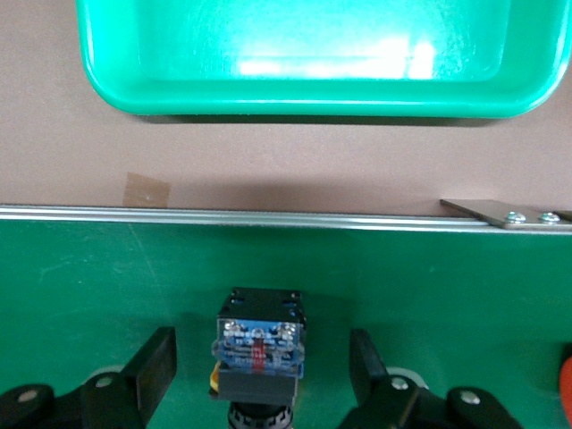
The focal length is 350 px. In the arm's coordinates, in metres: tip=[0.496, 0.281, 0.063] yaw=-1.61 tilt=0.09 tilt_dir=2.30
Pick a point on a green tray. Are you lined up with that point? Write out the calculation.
Green tray: pixel (469, 58)
Where the gripper would land: (265, 341)
Gap right in the image ≈ 0.112 m
Gap up in the image ≈ 0.139 m
Image right, in the arm's axes = (cos(yaw), sin(yaw)) = (cos(-1.61), sin(-1.61)) = (-0.039, -0.999)
Image up, in the arm's axes = (-sin(yaw), cos(yaw)) = (0.999, -0.039)
Move = gap right · image right + gap up · image up = 0.112 · (-0.039, -0.999) + 0.139 · (0.999, -0.039) = (0.134, -0.117) m
Target = tip + move = (0.496, 0.281) + (0.134, -0.117) = (0.630, 0.164) m
Distance to move = √(0.134² + (-0.117)²) = 0.178 m
Lined up (within 0.02 m)? 0.178 ≥ 0.02, so no
